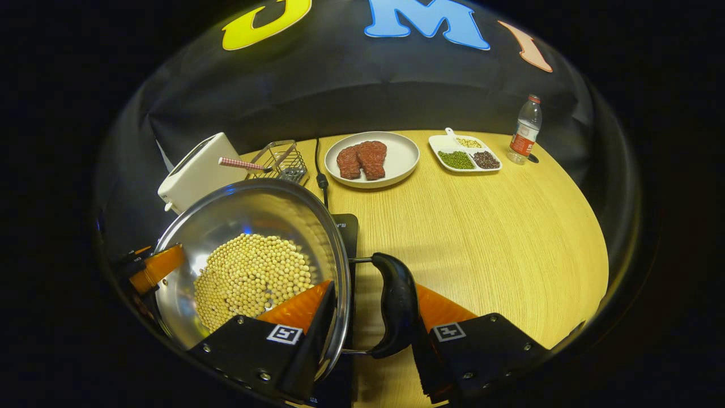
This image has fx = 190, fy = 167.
Give me the range from the camera to the pot seen at (x=255, y=215). In centimeters, please. -> Approximately 19.8 cm.
Given 10 cm, is point (x=453, y=288) nearer the camera than that? (Y/N) -> N.
The divided dish seen at (x=465, y=154) or point (x=269, y=316), which one's closer? -> Point (x=269, y=316).
Farther one, point (x=230, y=115) or point (x=483, y=194)? -> Point (x=230, y=115).
camera to point (x=410, y=229) distance pls
In centimeters, please. -> Approximately 27.3 cm.
Please tell me the depth of point (x=230, y=233) as seen from the camera. In centimeters, please. -> Approximately 19.8 cm.
distance from camera to point (x=382, y=171), in centimeters? -> Approximately 34.1 cm.
